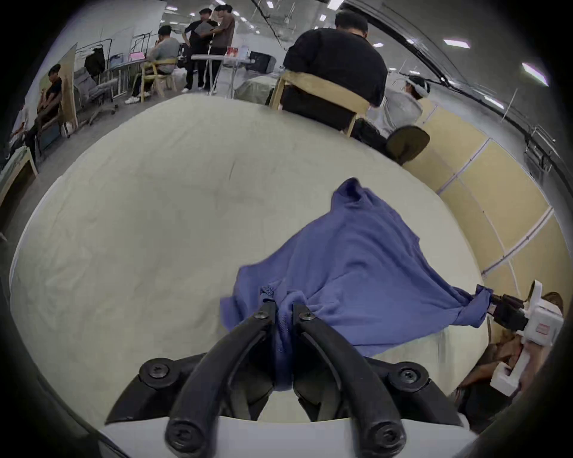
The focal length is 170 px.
Query: which is nearer, pixel x=403, y=162 or pixel x=361, y=104
Result: pixel x=361, y=104
Query: Can you tell if pixel x=333, y=267 is closer to the camera than pixel x=379, y=247? True or false?
Result: true
Query: Figure out whether pixel x=160, y=323 or pixel x=401, y=271 is nearer the camera.
Result: pixel x=160, y=323
Query: From pixel x=361, y=104, how far is pixel x=379, y=247? No need to be exact.
Result: 84cm
Query: Given 30cm, is pixel x=242, y=301 nearer the camera than that? True or false?
Result: true
Query: Pixel x=160, y=323 and pixel x=401, y=271: distance? No need to be exact.
Result: 38cm
